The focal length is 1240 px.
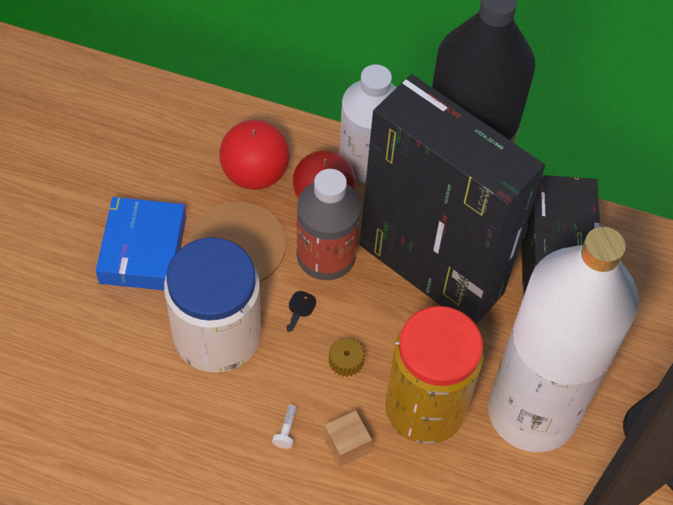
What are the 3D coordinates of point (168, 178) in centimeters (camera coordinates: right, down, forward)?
(-17.7, -7.8, 131.2)

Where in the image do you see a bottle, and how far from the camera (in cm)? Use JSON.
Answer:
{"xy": [563, 341], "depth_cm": 97.9}

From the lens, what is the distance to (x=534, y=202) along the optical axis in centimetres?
122.4

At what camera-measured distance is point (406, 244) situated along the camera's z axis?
3.960 ft

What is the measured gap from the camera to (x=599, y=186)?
2.357 metres

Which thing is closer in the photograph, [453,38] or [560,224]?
[453,38]

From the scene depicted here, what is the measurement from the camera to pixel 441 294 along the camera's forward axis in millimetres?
1228

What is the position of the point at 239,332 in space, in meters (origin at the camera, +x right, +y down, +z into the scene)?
(-0.089, 0.074, 1.140)

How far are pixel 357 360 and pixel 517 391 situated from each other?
174 mm

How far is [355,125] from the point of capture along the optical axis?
1.239m

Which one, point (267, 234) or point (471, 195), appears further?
point (267, 234)

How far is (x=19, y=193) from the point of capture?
1.297 metres

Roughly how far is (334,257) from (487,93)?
238 mm

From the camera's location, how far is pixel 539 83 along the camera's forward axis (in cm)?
247.7

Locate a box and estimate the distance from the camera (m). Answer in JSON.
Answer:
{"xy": [139, 243], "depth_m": 1.239}

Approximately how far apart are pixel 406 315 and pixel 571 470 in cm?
22.0

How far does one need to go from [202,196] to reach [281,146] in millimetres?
102

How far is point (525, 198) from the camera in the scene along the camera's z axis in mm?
1074

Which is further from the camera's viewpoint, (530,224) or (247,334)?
(530,224)
